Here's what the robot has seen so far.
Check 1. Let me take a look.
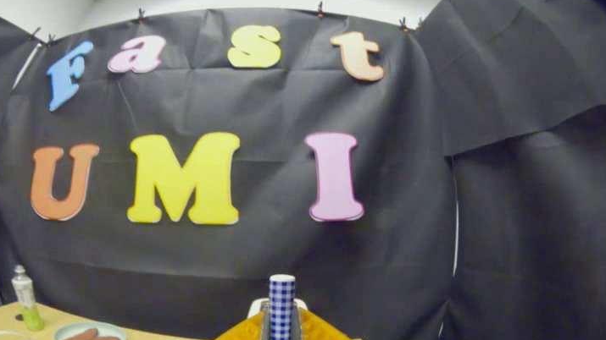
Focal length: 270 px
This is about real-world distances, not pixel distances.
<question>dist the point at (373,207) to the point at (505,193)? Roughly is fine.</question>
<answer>42 centimetres</answer>
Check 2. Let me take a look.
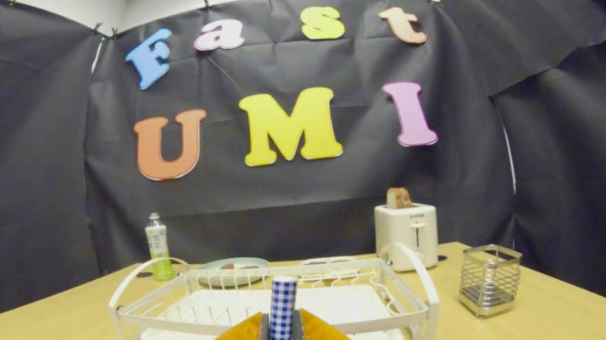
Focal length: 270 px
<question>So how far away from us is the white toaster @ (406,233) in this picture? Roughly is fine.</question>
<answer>59 centimetres</answer>
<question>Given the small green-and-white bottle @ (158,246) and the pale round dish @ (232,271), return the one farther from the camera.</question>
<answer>The small green-and-white bottle</answer>
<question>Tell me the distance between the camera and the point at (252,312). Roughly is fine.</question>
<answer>40 centimetres</answer>
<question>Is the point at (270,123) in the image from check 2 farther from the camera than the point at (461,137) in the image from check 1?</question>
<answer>Yes</answer>
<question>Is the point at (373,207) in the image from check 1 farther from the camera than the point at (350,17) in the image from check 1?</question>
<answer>No</answer>
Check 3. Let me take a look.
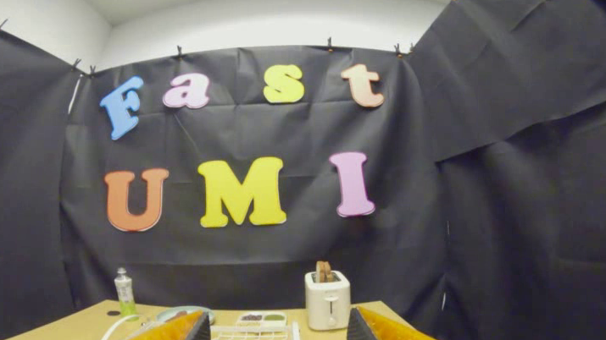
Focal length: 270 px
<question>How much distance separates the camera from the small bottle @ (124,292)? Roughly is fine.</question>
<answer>65 centimetres</answer>
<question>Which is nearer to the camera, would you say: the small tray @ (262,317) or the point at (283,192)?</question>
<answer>The small tray @ (262,317)</answer>
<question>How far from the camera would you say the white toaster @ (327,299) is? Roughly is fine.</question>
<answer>68 centimetres</answer>
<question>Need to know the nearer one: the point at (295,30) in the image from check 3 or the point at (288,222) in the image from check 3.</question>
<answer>The point at (288,222) in the image from check 3</answer>
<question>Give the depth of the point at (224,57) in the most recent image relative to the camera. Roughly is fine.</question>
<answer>127 centimetres</answer>
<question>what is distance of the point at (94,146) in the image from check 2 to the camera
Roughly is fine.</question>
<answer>91 centimetres</answer>
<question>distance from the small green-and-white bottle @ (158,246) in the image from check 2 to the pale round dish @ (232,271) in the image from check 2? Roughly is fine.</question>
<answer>26 centimetres</answer>
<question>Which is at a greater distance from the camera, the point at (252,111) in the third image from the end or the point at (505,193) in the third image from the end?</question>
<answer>The point at (252,111) in the third image from the end</answer>
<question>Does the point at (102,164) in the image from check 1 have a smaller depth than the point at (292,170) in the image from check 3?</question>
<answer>Yes</answer>
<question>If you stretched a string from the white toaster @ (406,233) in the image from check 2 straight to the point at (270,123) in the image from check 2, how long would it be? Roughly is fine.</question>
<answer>65 centimetres</answer>
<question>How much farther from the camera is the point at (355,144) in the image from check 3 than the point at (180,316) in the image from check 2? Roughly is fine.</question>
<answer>84 centimetres</answer>
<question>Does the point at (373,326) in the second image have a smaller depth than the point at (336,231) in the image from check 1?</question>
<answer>Yes</answer>
